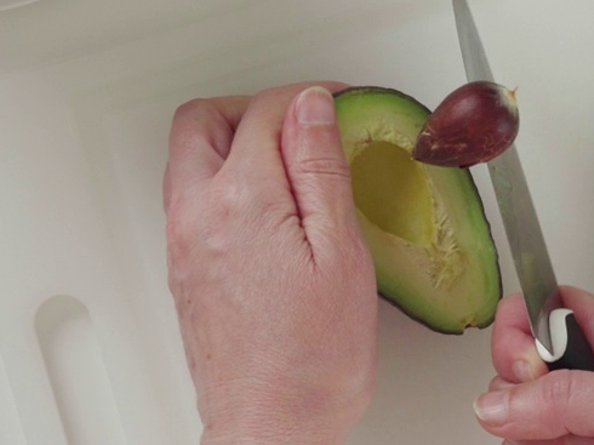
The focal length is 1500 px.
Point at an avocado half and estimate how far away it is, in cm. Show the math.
Position in the image: (417, 215)
Opposite edges: (355, 87), (470, 326)
Size in pixels = sqrt((470 - 355)**2 + (326 - 87)**2) = 265 px
Physical size ~ 10.2 cm
Distance = focal length * physical size / size in pixels = 1500 * 10.2 / 265 = 57.7 cm
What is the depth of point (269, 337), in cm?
55.3
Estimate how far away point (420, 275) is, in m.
0.58
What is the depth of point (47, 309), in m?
0.62
